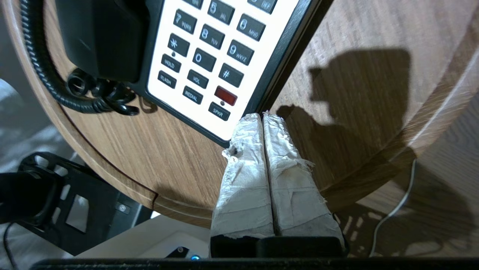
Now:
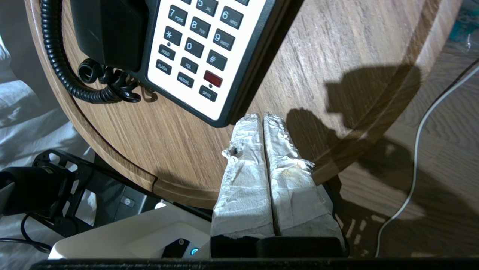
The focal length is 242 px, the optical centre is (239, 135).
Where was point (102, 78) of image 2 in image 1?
[95, 90]
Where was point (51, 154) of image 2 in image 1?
[37, 157]
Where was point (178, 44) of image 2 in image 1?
[185, 55]
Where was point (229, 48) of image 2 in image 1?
[246, 63]
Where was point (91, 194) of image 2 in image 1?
[82, 197]
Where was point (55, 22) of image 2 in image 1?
[37, 20]
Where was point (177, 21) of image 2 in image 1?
[184, 28]
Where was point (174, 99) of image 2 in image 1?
[179, 116]
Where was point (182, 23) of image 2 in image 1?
[190, 31]
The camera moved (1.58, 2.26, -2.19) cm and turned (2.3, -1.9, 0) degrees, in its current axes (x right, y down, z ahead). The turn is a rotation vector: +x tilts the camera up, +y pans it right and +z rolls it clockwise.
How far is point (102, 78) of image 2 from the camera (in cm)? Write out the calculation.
Match in image 1: (95, 90)
Lens distortion: small
Without the rotation = (95, 90) rotated by (-2.3, 1.9, 0) degrees = (107, 101)
Parallax in y = 101 - 78 = 23 px
Pixels from centre = 101 - 135 = -34 px
Depth = (focal length * move down - pixels from centre * move ahead) / parallax = (242 * 2.26 - (-34) * (-2.19)) / 23 = (546.92 - 74.46) / 23 = 472.46 / 23 = 20.5 cm
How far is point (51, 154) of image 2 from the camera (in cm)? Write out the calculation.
Match in image 1: (37, 157)
Lens distortion: small
Without the rotation = (37, 157) rotated by (-2.3, 1.9, 0) degrees = (49, 166)
Parallax in y = 166 - 154 = 12 px
Pixels from centre = 166 - 135 = 31 px
Depth = (focal length * move down - pixels from centre * move ahead) / parallax = (242 * 2.26 - 31 * (-2.19)) / 12 = (546.92 - (-67.89)) / 12 = 614.81 / 12 = 51.2 cm
